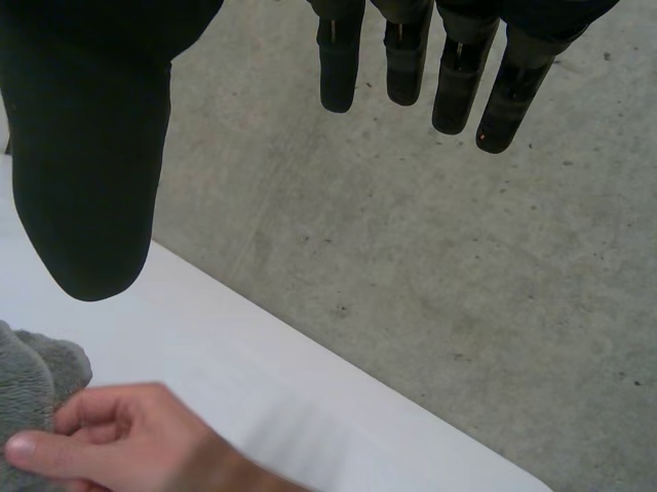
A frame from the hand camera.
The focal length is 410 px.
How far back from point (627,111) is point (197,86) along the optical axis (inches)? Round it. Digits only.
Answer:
7
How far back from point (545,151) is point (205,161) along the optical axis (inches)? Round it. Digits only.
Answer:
6
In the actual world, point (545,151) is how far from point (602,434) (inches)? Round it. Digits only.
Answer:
17
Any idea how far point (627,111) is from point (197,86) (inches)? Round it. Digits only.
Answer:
27
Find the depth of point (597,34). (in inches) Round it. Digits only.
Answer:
22
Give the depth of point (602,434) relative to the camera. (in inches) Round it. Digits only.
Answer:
24
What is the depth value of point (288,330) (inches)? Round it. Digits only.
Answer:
28
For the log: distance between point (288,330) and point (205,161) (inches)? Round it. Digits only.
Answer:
13
